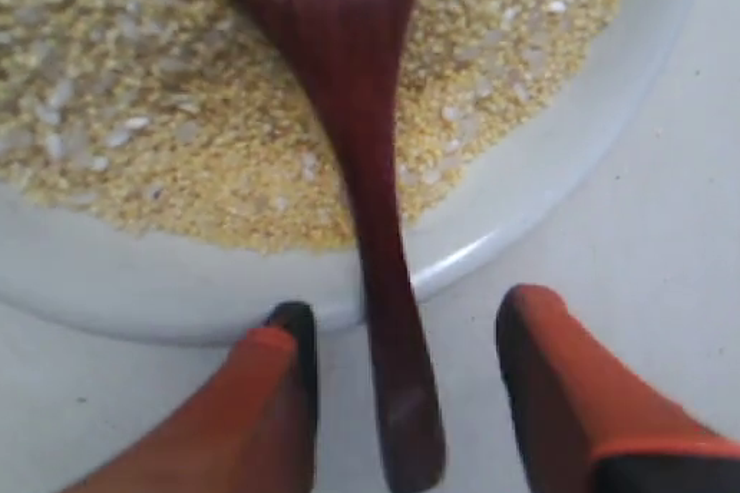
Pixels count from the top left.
Query: Along the camera's left-right direction, which way would the dark reddish-brown wooden spoon located at 357,91 have to move to get closer to the yellow grain located at 93,105: left or right?
Result: left
Query: Would a gripper moving from the yellow grain located at 93,105 to the dark reddish-brown wooden spoon located at 357,91 need to go leftward in the frame?
Result: no
Query: When the small white bowl located at 551,192 is dragged toward the photo's centre, which side of it trails, right or left?
Result: right
